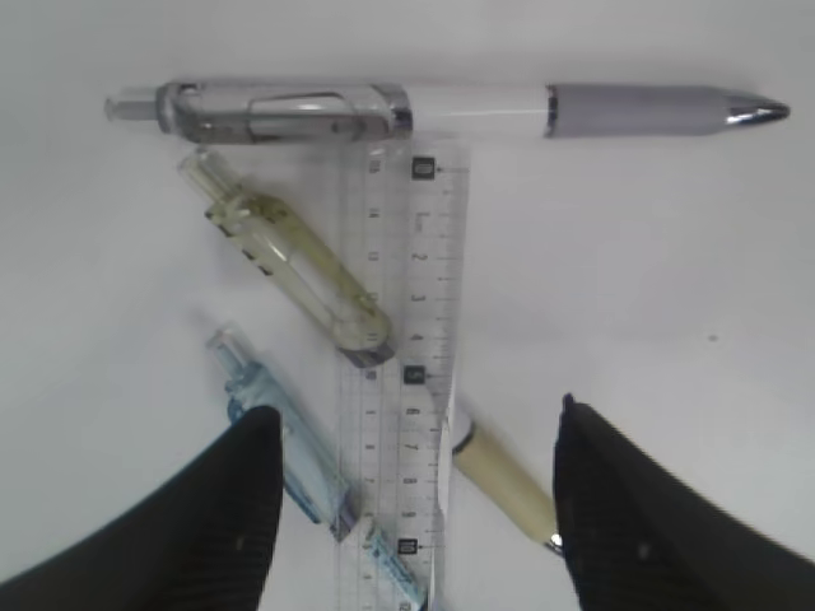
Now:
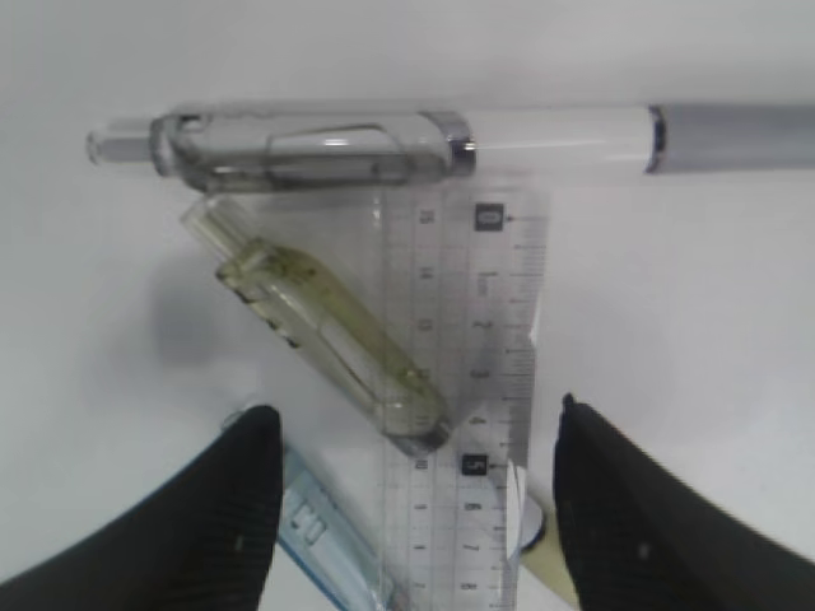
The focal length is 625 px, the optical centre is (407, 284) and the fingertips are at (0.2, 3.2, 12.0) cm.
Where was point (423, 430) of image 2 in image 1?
[373, 346]
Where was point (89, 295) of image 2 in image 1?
[101, 230]
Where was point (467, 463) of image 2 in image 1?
[409, 374]
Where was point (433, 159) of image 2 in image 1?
[380, 122]
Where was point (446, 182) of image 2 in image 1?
[389, 140]
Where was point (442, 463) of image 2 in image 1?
[388, 374]
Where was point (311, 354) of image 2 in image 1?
[281, 281]
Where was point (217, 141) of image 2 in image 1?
[209, 104]
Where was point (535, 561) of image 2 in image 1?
[465, 462]
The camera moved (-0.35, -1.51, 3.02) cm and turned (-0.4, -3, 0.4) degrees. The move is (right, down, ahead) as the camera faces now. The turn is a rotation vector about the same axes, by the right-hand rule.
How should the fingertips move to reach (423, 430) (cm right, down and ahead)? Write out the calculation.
Same point in image 1: (373, 346)
Lens distortion: small
Corrected for the turn = (373, 346) rotated by (0.4, 3, -0.4) degrees = (406, 342)
Shift in y = 342 - 430 = -88 px
Pixels from centre = 342 - 284 = 58 px
Depth = (focal length * move down - pixels from centre * move ahead) / shift = (625 * (-1.51) - 58 * 3.02) / (-88) = (-943.75 - 175.16) / (-88) = -1118.91 / (-88) = 12.7 cm
Right of the camera = (x - centre x) * depth / focal length = (423 - 407) * 12.7 / 625 = 0.3 cm
Down from the camera = (y - centre y) * depth / focal length = (430 - 284) * 12.7 / 625 = 3.0 cm
Offset = (right, down, depth) - fingertips = (0.3, 3.0, 12.7) - (0.2, 3.2, 12.0) = (0.1, -0.2, 0.7) cm
Would closing now pinch that exact spot? maybe
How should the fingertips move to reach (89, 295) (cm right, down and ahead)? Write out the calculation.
Same point in image 1: (101, 230)
Lens distortion: small
Corrected for the turn = (101, 230) rotated by (0.4, 3, -0.4) degrees = (140, 229)
Shift in y = 229 - 295 = -66 px
Pixels from centre = 229 - 284 = -55 px
Depth = (focal length * move down - pixels from centre * move ahead) / shift = (625 * (-1.51) - (-55) * 3.02) / (-66) = (-943.75 - (-166.1)) / (-66) = -777.65 / (-66) = 11.8 cm
Right of the camera = (x - centre x) * depth / focal length = (89 - 407) * 11.8 / 625 = -6.0 cm
Down from the camera = (y - centre y) * depth / focal length = (295 - 284) * 11.8 / 625 = 0.2 cm
Offset = (right, down, depth) - fingertips = (-6.0, 0.2, 11.8) - (0.2, 3.2, 12.0) = (-6.2, -3.0, -0.2) cm
Would closing now pinch that exact spot? no
